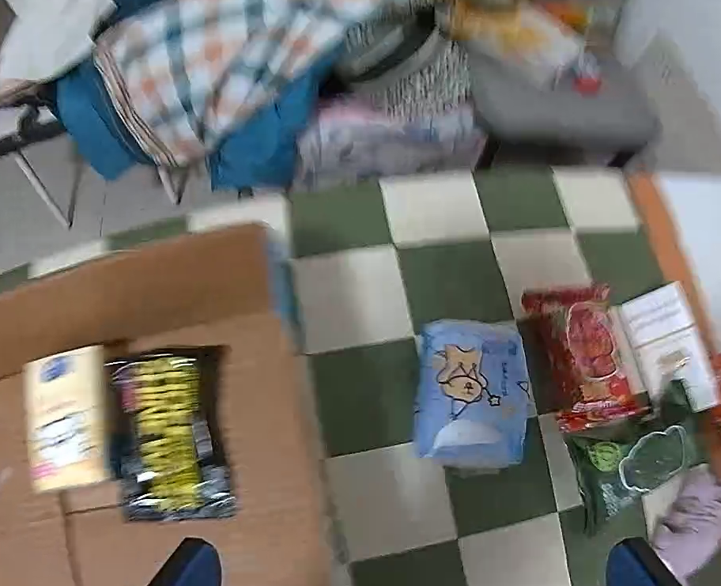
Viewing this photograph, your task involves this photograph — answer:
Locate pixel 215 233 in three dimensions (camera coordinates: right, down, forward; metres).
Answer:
(-0.077, -0.034, 0.251)

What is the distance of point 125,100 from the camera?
75.6 centimetres

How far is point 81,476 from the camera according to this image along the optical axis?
25.7 cm

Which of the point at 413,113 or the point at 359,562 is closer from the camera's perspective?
the point at 359,562

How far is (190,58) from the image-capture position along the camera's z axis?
0.703m

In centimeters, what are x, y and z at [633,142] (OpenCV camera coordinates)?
(53.1, -33.4, 84.3)

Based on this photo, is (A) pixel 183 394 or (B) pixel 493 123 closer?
(A) pixel 183 394

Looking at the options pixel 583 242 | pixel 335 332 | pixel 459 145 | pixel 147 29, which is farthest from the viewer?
pixel 459 145

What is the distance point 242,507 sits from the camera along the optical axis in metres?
0.289

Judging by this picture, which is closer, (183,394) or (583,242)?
(183,394)

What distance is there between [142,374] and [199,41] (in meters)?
0.630

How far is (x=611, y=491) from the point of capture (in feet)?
0.909

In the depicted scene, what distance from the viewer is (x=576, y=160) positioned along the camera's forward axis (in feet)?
3.047

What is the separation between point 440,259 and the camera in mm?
367

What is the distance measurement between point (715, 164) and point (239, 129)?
0.853 m

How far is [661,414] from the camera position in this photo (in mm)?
305

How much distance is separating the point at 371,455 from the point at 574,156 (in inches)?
32.80

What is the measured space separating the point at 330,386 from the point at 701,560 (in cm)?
31.6

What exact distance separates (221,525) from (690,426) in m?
0.341

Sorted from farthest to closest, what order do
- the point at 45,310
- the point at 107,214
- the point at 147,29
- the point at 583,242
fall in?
the point at 107,214 → the point at 147,29 → the point at 583,242 → the point at 45,310

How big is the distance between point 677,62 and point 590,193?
2.234 ft

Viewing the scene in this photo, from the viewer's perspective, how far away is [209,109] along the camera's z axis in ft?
2.484

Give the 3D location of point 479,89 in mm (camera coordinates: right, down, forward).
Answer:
(205, -386, 828)
